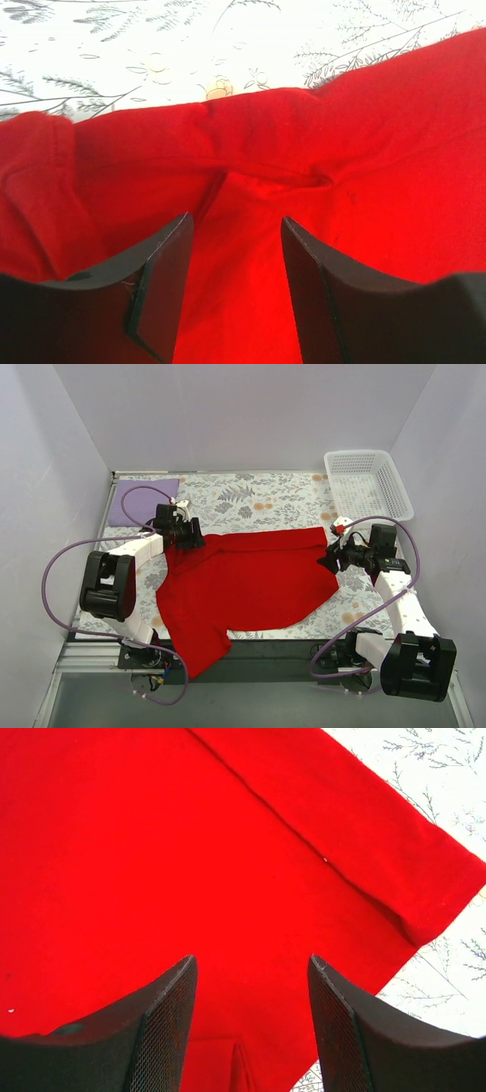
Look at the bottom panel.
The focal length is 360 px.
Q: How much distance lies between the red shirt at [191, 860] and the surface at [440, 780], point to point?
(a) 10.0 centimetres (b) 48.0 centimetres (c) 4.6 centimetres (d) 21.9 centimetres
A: (d) 21.9 centimetres
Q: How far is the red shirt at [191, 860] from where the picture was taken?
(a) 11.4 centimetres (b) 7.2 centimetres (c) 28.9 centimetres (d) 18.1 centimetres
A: (c) 28.9 centimetres
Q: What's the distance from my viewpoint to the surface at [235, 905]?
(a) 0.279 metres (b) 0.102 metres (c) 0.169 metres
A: (a) 0.279 metres
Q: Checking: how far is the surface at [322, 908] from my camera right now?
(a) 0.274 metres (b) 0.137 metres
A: (a) 0.274 metres
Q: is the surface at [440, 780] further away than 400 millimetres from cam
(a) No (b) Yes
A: (a) No
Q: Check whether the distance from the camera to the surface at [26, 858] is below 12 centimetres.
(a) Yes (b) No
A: (b) No
